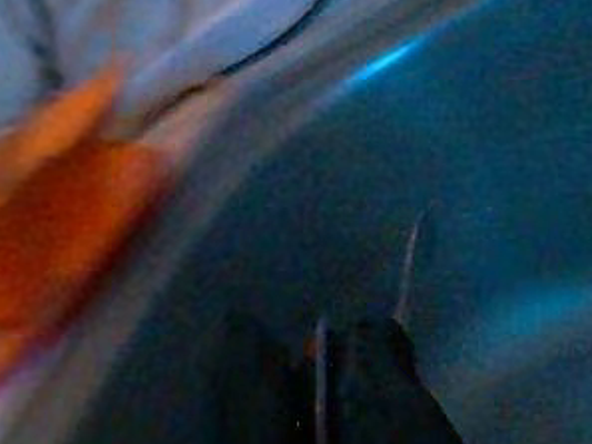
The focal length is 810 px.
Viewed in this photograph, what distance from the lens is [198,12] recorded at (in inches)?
19.01

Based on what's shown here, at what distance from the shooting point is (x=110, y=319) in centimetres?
31.0

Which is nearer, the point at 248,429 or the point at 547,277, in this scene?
the point at 248,429

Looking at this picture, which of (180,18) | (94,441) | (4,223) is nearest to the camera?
(94,441)

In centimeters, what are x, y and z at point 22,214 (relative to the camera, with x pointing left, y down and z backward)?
(11.5, -0.3, -32.9)

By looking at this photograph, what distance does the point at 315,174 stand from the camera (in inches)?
14.13

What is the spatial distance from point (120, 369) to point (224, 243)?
0.076m

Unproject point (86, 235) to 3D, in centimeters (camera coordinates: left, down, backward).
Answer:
(9.6, 0.7, -35.9)

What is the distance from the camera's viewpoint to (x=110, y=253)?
0.349 meters

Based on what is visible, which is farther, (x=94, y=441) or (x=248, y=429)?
(x=94, y=441)

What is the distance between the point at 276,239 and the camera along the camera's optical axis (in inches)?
13.82

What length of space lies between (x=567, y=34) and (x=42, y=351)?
0.795 feet

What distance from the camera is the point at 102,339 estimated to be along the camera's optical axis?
0.984 ft

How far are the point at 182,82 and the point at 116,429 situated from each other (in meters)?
0.275

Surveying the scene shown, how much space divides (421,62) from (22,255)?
0.621ft

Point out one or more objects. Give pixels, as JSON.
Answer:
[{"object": "thin wooden utensil", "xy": [405, 261]}]

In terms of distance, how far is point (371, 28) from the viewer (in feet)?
1.241

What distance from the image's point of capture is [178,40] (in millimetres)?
498
